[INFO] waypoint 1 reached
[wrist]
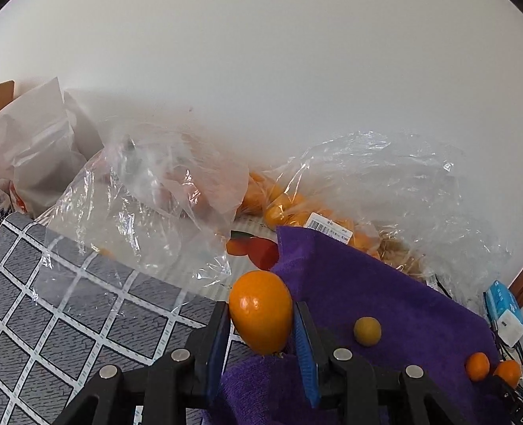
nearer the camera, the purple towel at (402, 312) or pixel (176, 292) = Pixel (176, 292)
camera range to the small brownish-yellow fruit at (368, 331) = 6.9 inches
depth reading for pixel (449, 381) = 6.2 inches
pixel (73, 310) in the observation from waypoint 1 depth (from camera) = 5.0 inches
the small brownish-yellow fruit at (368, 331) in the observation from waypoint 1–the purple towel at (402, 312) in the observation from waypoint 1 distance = 3.8 inches
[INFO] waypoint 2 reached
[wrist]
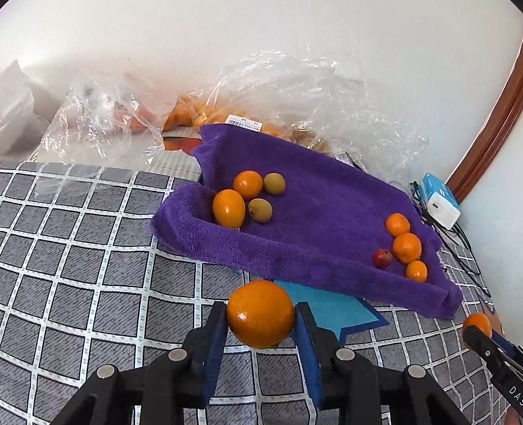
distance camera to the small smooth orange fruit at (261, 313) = 3.8 inches
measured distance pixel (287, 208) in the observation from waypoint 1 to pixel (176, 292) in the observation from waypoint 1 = 6.9 inches
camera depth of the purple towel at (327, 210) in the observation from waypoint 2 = 12.2 inches
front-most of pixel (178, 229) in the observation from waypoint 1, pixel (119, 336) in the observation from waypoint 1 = Pixel (119, 336) in the observation from waypoint 1
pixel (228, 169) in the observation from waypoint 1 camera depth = 10.8 inches
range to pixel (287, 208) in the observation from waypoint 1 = 11.8 inches
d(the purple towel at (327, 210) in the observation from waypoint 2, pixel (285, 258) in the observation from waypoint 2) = 5.4 inches
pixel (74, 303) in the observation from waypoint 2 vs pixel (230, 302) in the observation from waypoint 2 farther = Pixel (74, 303) in the observation from waypoint 2
